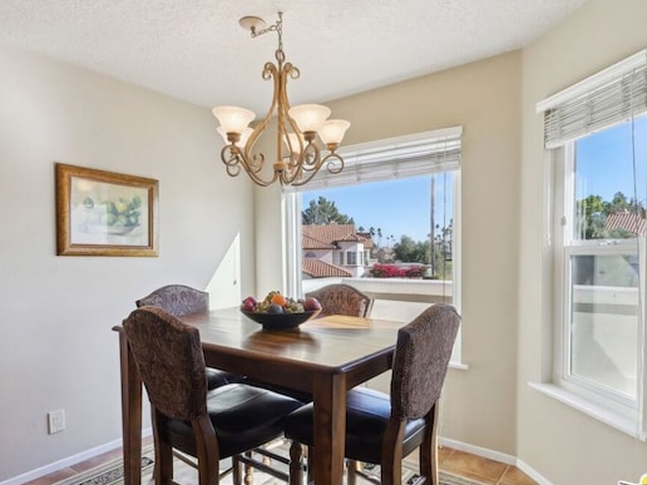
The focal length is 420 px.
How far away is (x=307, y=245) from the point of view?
143 inches

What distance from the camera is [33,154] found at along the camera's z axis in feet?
8.14

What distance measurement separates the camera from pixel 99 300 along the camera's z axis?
2.76 m

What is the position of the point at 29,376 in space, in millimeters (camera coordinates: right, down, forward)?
(-1678, 768, 2436)

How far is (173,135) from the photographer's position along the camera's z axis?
3.23 m

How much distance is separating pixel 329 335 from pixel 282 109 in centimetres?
110

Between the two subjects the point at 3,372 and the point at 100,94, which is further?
the point at 100,94

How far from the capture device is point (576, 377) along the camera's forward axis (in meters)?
2.15

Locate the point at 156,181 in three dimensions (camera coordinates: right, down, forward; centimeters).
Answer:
(-120, -44, 308)

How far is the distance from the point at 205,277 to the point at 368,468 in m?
1.86

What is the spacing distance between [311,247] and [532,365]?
1917 mm

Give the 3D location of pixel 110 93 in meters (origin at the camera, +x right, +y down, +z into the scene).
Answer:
(-1.41, -0.99, 2.85)

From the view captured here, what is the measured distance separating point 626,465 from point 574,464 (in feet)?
1.03

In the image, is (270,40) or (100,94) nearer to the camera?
(270,40)

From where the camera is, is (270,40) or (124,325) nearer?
(124,325)

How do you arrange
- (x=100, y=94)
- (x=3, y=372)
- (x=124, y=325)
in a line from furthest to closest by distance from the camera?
(x=100, y=94), (x=3, y=372), (x=124, y=325)

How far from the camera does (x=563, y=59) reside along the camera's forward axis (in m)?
2.16

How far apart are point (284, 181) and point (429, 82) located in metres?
1.33

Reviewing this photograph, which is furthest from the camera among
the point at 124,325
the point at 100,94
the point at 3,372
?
the point at 100,94

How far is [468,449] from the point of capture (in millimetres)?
2639

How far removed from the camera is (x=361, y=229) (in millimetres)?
3309

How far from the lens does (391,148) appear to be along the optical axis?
2.97 metres

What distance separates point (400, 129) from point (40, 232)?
7.69ft
